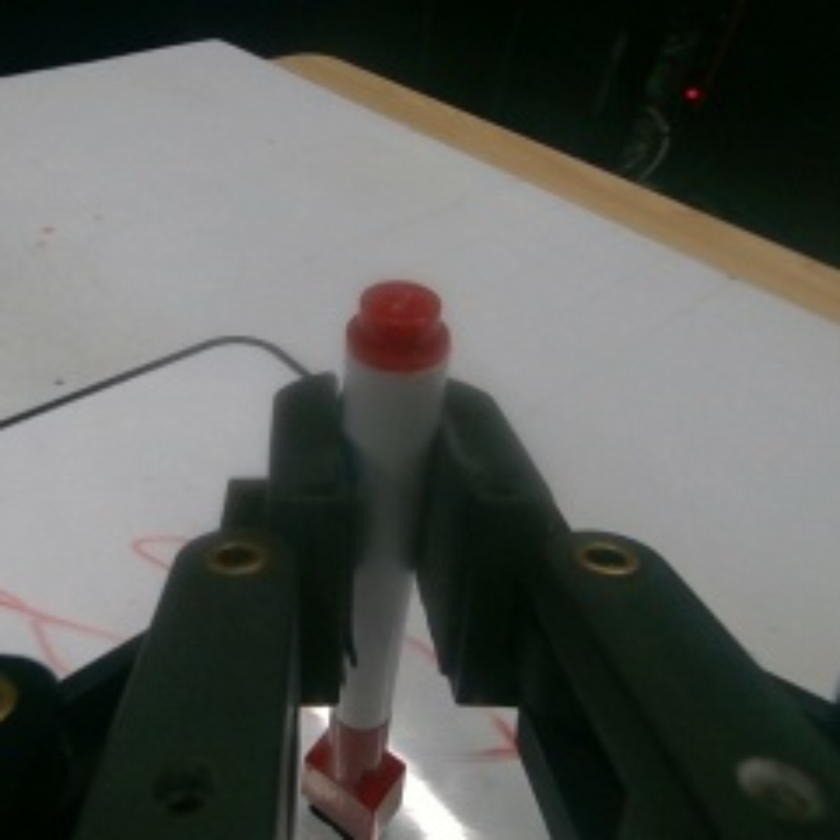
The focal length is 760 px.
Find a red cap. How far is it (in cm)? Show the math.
Pixel: (393, 330)
Edges: (397, 281), (397, 369)
Size in the image = 369 - 281 = 88 px
Physical size ~ 1.0 cm
Distance = focal length * physical size / size in the image = 760 * 1.0 / 88 = 8.6 cm
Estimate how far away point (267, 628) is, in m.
0.062
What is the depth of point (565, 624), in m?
0.066
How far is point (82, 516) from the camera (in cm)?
20.6
